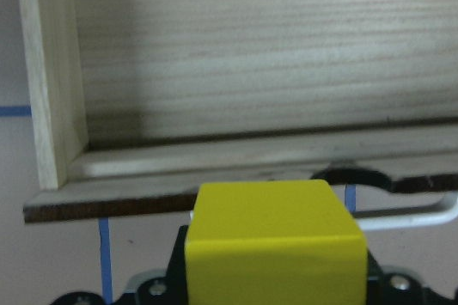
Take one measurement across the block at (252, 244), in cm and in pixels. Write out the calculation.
Actual size: about 4.9 cm
Opposite edges: (185, 244), (366, 244)
Apparent size = 366 - 185 = 181 px
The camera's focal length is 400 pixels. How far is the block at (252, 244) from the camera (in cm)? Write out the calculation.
Depth = focal length * actual size / apparent size = 400 * 4.9 / 181 = 10.8 cm
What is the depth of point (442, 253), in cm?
36.5
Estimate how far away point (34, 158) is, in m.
0.344
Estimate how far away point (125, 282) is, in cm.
35.2
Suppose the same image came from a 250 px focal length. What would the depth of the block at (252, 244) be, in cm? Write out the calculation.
Depth = focal length * actual size / apparent size = 250 * 4.9 / 181 = 6.8 cm
